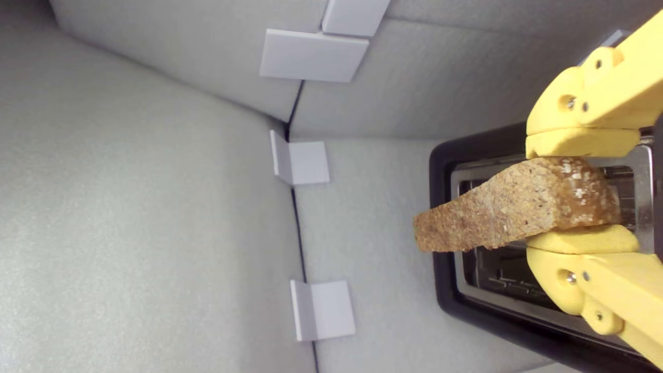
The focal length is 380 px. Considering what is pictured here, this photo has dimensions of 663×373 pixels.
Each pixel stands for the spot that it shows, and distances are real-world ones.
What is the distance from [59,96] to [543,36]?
555 mm

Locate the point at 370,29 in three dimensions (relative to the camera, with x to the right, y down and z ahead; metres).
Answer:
(0.057, -0.190, 0.441)

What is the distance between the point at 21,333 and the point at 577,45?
67.3cm

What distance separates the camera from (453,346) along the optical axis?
1.802 feet

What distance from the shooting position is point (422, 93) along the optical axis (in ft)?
1.853

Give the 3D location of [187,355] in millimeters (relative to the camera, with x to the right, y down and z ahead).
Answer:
(-112, 134, 325)

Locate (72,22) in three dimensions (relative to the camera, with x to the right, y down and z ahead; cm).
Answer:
(-24.8, -17.4, 38.3)

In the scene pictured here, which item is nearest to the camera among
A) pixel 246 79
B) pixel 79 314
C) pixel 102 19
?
pixel 79 314

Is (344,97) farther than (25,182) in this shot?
Yes

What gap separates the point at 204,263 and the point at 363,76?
0.315 m

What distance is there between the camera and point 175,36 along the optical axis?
41.9 cm

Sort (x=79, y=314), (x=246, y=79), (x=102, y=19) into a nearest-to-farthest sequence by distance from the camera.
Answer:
(x=79, y=314), (x=102, y=19), (x=246, y=79)

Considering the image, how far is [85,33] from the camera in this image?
39.6cm

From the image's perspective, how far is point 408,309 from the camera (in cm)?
55.4

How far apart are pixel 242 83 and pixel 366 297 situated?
1.109 ft

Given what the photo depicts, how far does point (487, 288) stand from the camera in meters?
0.443

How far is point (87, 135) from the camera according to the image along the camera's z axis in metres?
0.353

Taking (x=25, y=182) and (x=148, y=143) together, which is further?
(x=148, y=143)

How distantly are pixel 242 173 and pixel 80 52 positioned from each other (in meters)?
0.209

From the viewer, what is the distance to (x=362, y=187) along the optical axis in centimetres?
61.6

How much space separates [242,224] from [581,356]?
0.354 meters

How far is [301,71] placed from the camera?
484 millimetres
